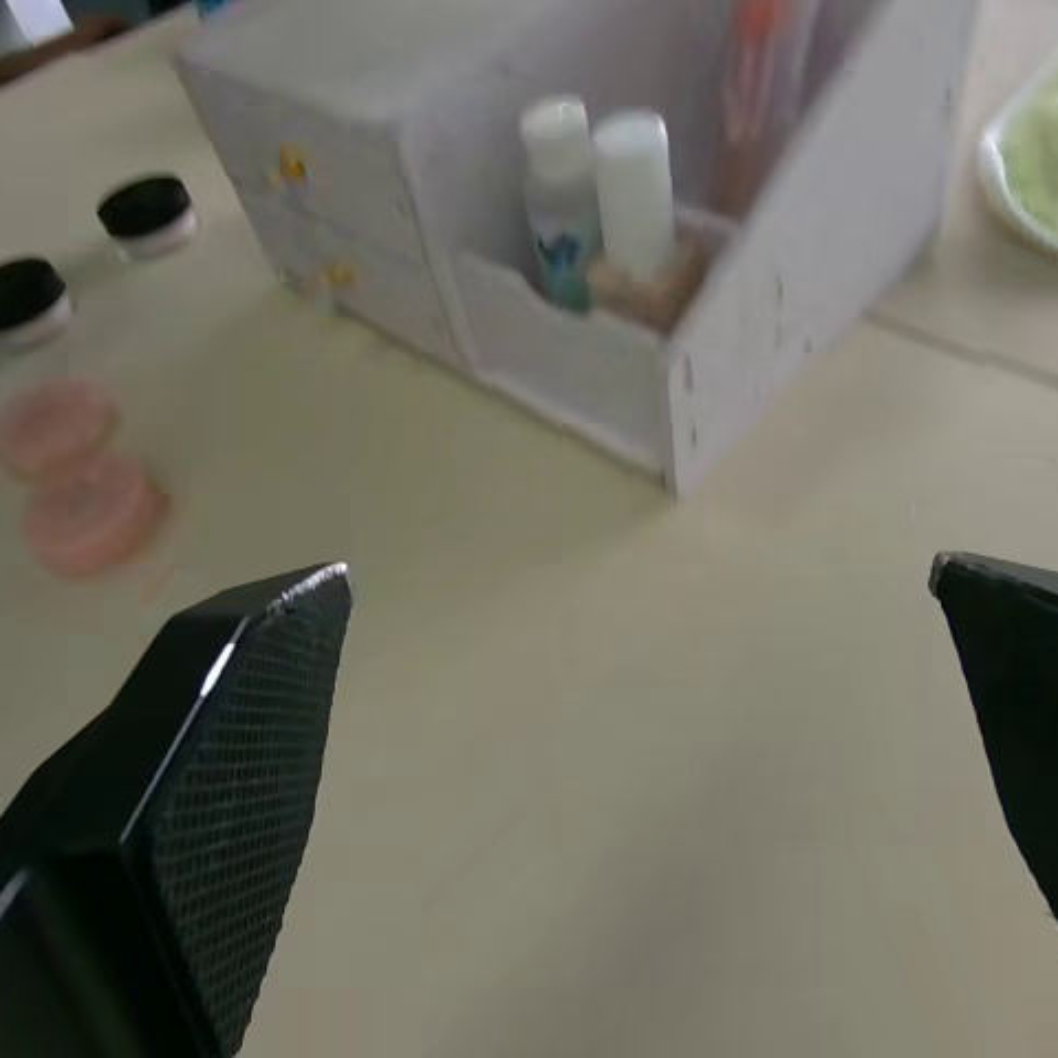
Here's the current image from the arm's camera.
(1) Planning a pinch grasp on the round compact at pixel (x=148, y=214): how wide is it in mm? Leave out the unit.
Solution: 49
(2) please estimate depth for the round compact at pixel (x=148, y=214)
(Unit: mm) Leave out the unit.
Solution: 498
